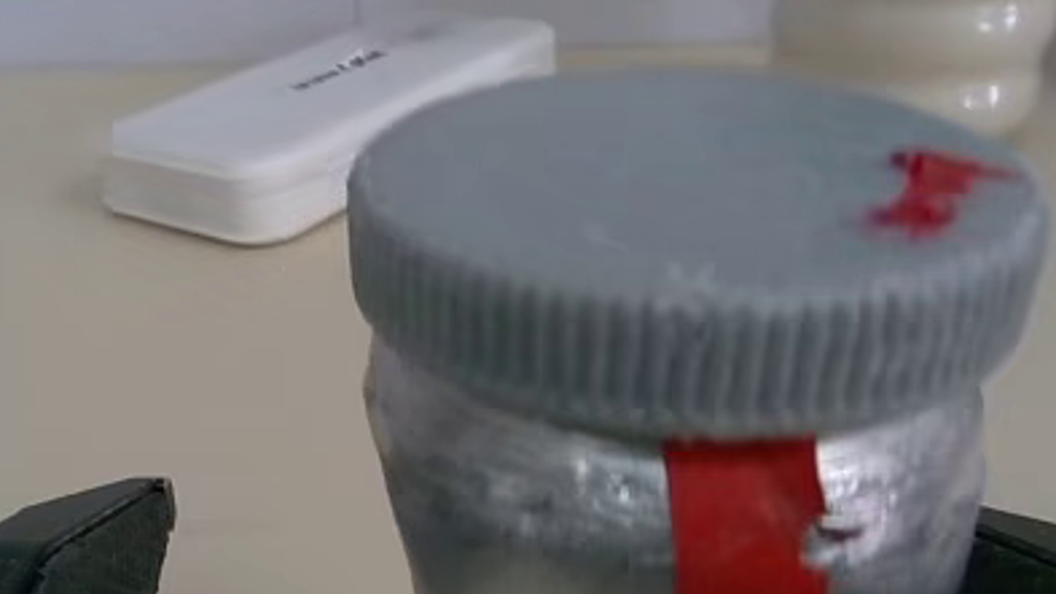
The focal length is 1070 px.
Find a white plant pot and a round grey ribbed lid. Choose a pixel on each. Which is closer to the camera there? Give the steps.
White plant pot: at (936, 22), depth ≈ 37.6 cm
Round grey ribbed lid: at (627, 251), depth ≈ 6.0 cm
Comparison: 6.0 < 37.6
Closer to the camera: round grey ribbed lid
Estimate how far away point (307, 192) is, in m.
0.34
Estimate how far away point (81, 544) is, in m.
0.08
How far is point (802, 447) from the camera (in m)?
0.06
